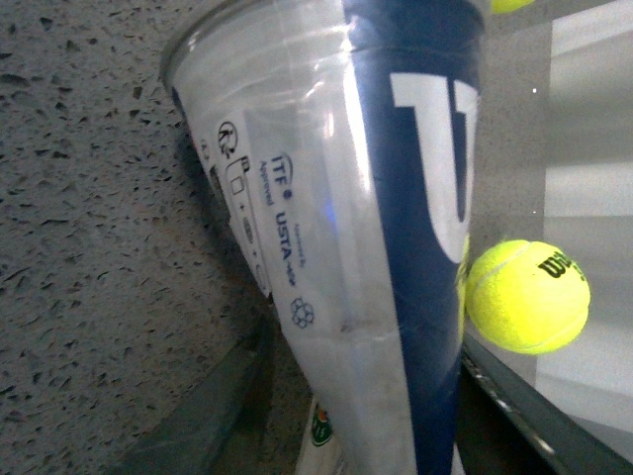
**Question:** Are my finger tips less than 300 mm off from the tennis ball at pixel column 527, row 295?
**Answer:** yes

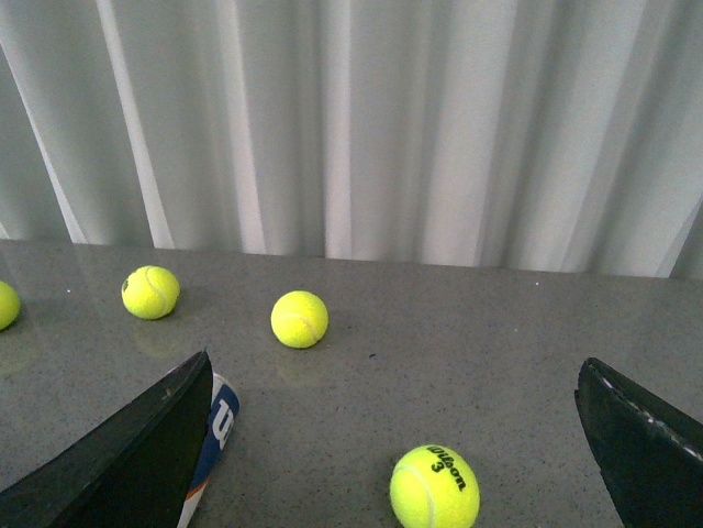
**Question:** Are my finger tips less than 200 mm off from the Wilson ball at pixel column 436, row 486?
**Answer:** no

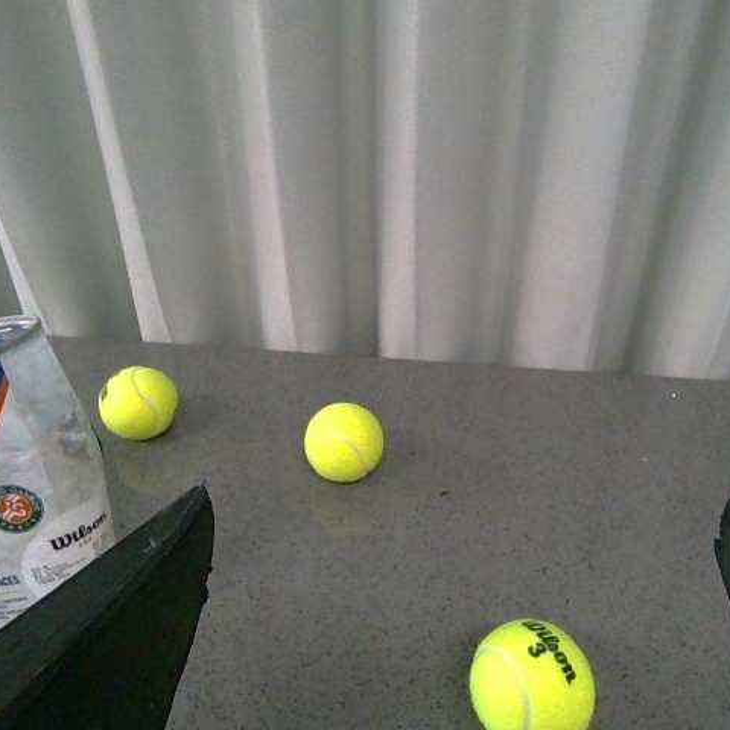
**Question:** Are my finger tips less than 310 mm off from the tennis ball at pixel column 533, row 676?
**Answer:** yes

